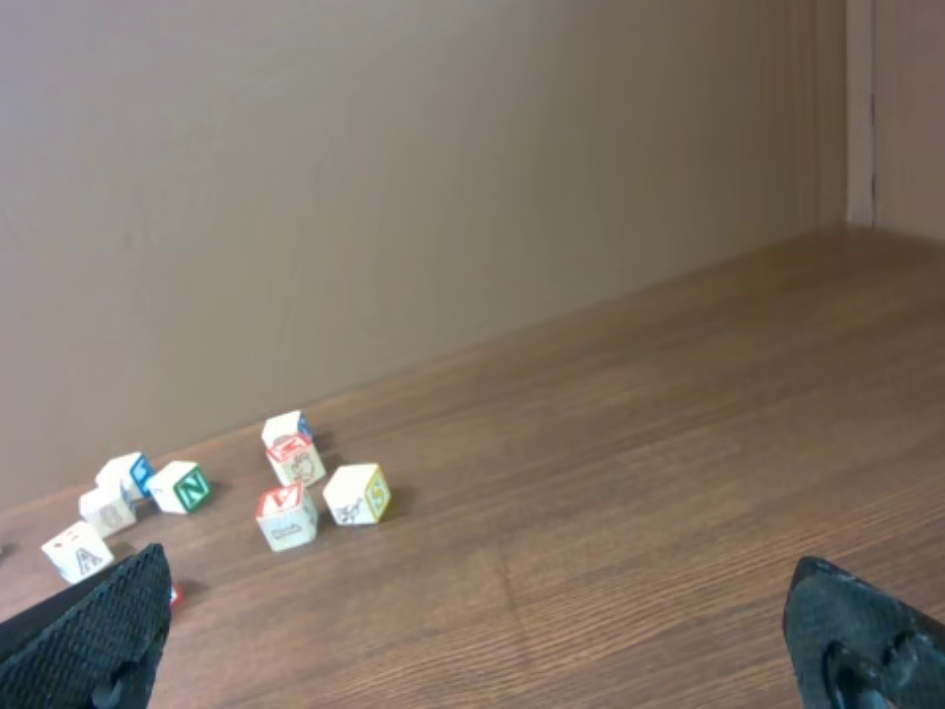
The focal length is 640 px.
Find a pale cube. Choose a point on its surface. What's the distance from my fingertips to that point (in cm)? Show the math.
Where the fingertips would meet: at (476, 587), depth ≈ 9.5 cm
Pale cube: at (355, 493), depth ≈ 42.4 cm
Ahead = object depth - fingertip depth = 42.4 - 9.5 = 32.9 cm
Right of the fingertips ≈ -8.1 cm
Down from the fingertips ≈ 5.8 cm
Total distance = sqrt(ahead^2 + right^2 + down^2) = sqrt(32.9^2 + (-8.1)^2 + 5.8^2) = 34.4 cm
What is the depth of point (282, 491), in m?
0.443
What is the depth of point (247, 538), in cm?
45.7
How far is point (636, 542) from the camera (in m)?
0.355
